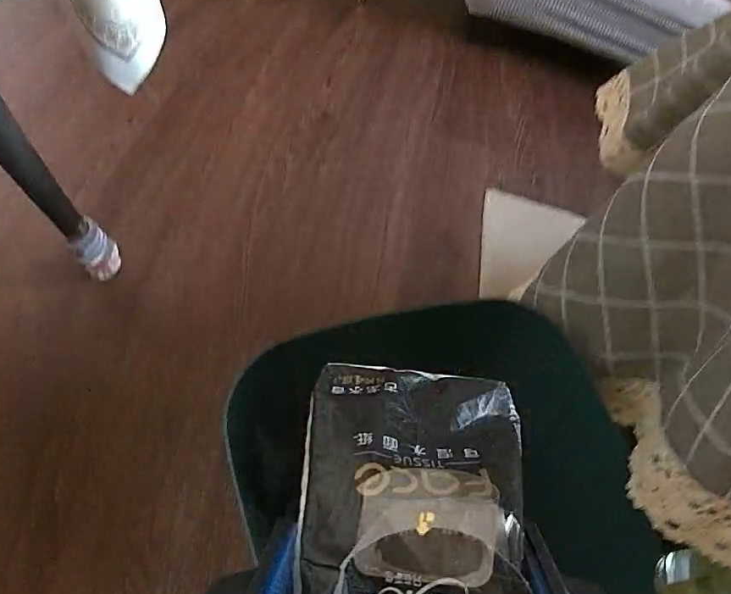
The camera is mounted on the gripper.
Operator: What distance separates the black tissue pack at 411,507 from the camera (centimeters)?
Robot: Its depth is about 10.3 centimeters.
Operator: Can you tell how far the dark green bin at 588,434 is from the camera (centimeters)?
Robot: About 31.0 centimeters.
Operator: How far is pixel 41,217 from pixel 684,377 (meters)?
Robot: 0.821 meters or so.
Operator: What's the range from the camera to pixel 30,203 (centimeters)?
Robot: Somewhere near 69.8 centimeters.
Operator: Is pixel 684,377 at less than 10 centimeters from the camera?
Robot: No
